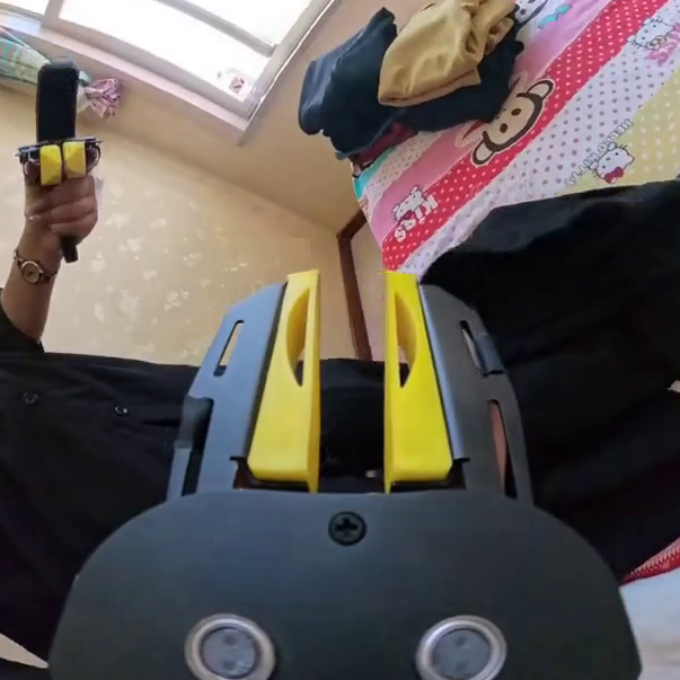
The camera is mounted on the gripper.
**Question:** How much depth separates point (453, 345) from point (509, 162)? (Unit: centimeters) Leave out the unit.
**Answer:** 32.2

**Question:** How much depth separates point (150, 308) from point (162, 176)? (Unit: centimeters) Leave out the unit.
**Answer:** 21.1

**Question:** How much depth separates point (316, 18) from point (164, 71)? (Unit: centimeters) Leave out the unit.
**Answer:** 14.9

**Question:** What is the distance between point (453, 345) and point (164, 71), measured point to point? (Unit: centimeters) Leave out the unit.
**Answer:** 196.6

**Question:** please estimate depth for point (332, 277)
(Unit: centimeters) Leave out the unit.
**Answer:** 197.2

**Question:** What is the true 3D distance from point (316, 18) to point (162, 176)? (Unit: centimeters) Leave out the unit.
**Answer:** 110.6

